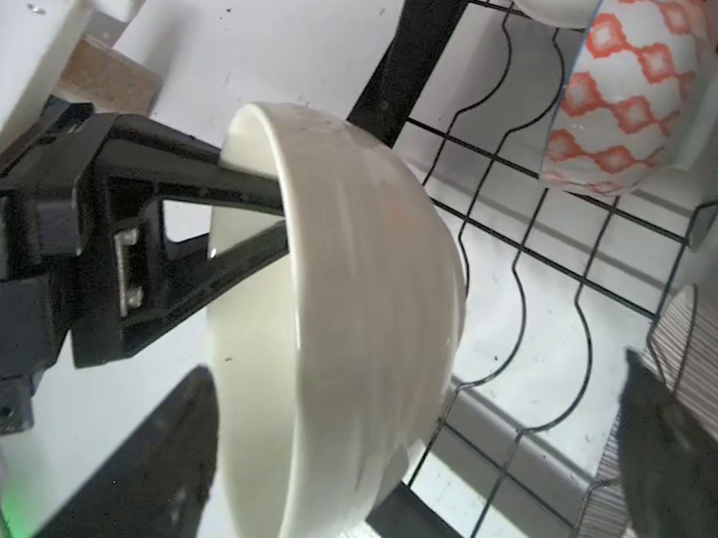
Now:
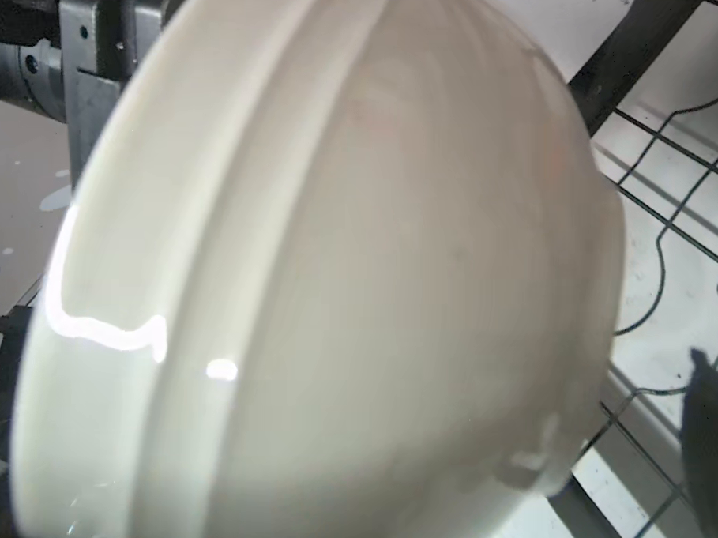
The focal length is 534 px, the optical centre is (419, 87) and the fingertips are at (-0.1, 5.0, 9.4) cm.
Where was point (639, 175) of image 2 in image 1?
[437, 177]
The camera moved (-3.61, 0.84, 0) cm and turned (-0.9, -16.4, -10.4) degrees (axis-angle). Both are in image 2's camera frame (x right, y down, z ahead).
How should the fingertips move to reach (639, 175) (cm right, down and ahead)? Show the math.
Match in image 1: (437, 177)
Lens distortion: small
With the camera's turn undone = (437, 177) rotated by (0.9, 16.4, 10.4) degrees = (578, 189)
Disparity in x = 578 − 639 = -61 px
Pixels from centre = 578 − 419 = 159 px
Depth = (focal length × move right − pixels from centre × move ahead) ÷ disparity = (534 × (-3.61) − 159 × 0) ÷ (-61) = (-1927.74 − 0) ÷ (-61) = -1927.74 ÷ (-61) = 31.6 cm
Right of the camera ≈ 13.0 cm
Down from the camera ≈ 4.9 cm
Offset = (right, down, depth) − fingertips = (13.0, 4.9, 31.6) − (-0.1, 5.0, 9.4) = (13.1, -0.1, 22.2) cm
Is that point where the fingertips would close? no
